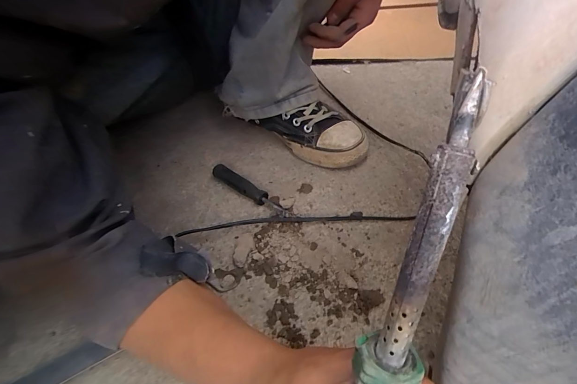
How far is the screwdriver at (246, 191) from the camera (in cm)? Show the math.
Edge pixels: (213, 167), (289, 215)
Real span across the line of sight ≈ 11.9 cm
Span in the image = sqrt((289 - 213)^2 + (215 - 167)^2) = 90 px
Focal length ≈ 300 px
Distance from the camera = focal length * real span / span in the image = 300 * 11.9 / 90 = 39.7 cm
